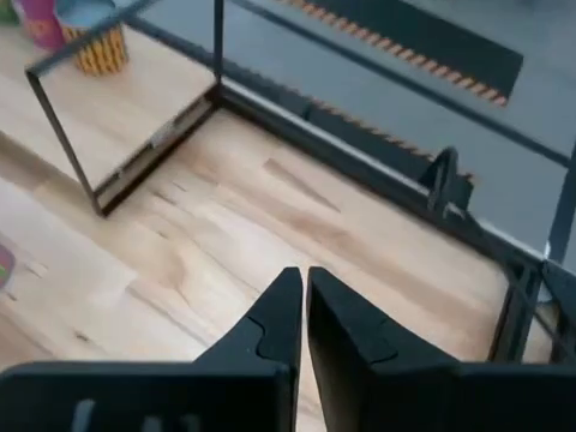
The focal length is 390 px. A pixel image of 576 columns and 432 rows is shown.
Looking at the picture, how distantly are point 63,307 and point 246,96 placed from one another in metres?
0.313

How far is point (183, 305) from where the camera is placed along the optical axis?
360 millimetres

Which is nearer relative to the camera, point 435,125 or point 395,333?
point 395,333

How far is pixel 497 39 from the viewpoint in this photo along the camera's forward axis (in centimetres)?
225.5

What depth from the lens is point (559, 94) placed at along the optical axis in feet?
6.817

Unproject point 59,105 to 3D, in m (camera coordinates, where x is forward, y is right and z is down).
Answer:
(0.396, -0.241, -0.117)

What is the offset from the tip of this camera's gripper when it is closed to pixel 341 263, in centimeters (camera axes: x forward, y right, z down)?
(30.0, 4.9, 3.1)

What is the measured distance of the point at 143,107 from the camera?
41.3 cm

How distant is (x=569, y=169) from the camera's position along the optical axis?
1797 mm

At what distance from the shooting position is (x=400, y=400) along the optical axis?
4.9cm

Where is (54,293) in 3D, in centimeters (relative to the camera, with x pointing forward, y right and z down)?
(34.5, -21.4, 7.1)

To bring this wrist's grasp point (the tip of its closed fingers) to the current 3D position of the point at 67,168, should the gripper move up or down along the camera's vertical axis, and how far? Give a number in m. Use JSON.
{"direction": "up", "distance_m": 0.064}

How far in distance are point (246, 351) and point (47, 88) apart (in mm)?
456

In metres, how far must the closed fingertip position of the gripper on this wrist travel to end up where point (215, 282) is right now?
0.282

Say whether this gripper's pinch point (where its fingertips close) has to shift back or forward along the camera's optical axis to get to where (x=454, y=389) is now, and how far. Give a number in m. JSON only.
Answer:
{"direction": "back", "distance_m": 0.072}

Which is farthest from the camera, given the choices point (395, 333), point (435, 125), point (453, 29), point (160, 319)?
point (453, 29)

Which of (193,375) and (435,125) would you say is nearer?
(193,375)

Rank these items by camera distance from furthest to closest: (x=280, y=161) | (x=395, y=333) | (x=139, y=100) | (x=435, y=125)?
1. (x=435, y=125)
2. (x=280, y=161)
3. (x=139, y=100)
4. (x=395, y=333)

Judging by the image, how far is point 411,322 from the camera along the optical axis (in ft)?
1.277

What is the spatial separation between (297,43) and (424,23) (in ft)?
2.631

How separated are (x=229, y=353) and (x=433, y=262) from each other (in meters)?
0.404

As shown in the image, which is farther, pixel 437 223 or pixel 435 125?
pixel 435 125

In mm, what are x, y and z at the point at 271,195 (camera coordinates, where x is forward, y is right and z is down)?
(437, -19, -24)

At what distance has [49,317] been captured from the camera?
33.4cm

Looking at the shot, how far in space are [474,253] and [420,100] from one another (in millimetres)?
1617

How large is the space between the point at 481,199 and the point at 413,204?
1350 millimetres

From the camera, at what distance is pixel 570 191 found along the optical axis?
1.728 meters
